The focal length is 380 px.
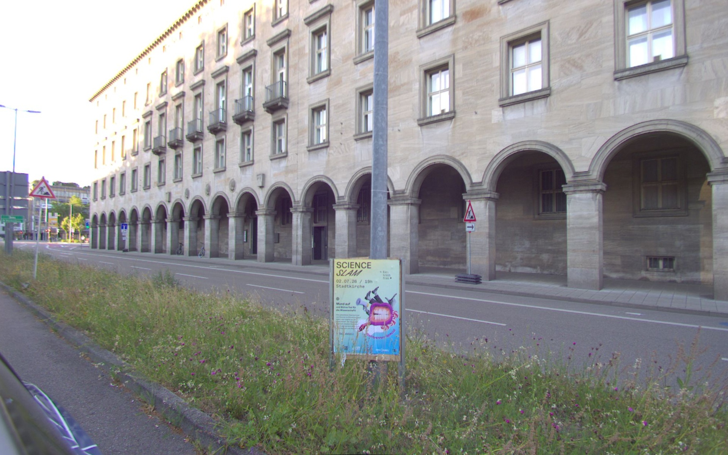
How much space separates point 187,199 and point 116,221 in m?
18.1

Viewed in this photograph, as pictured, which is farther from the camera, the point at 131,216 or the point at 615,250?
the point at 131,216

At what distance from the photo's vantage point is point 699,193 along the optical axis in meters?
13.0

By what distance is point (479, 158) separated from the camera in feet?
48.1

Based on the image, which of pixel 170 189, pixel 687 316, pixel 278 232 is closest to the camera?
pixel 687 316

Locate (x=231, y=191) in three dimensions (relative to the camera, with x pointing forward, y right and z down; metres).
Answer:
(27.04, -9.10, -2.42)

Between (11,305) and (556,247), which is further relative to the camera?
(556,247)

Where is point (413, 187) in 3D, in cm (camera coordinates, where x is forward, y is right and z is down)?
(1680, 243, -168)

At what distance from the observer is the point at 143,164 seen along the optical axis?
38738 mm

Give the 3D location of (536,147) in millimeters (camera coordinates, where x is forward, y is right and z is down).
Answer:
(13295, 6267, -2688)

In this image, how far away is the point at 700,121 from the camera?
34.3 feet

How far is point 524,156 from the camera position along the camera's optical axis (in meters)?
16.9

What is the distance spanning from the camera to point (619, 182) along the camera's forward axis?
47.6 ft

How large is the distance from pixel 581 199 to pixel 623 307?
3.86 metres

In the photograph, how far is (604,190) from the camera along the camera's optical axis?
12272mm

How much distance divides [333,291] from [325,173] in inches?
388

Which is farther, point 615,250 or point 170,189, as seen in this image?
point 170,189

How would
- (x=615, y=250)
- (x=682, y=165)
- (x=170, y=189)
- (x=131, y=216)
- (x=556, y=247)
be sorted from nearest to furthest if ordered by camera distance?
(x=682, y=165), (x=615, y=250), (x=556, y=247), (x=170, y=189), (x=131, y=216)

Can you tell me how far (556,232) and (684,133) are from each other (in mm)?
6016

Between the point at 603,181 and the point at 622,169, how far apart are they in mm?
3513

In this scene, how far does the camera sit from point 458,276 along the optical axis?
51.8 feet

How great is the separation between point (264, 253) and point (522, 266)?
15142 millimetres

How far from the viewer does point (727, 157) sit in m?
10.1
